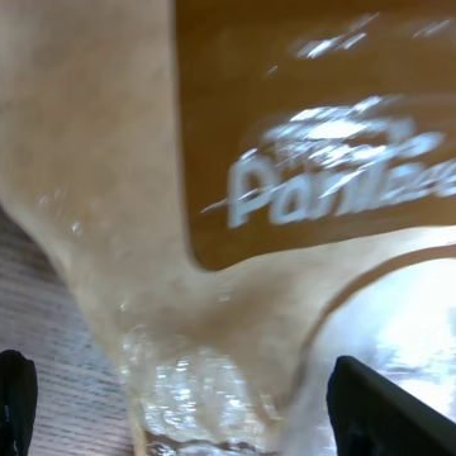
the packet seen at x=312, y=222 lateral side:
Right
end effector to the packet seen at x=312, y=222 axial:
1 centimetre
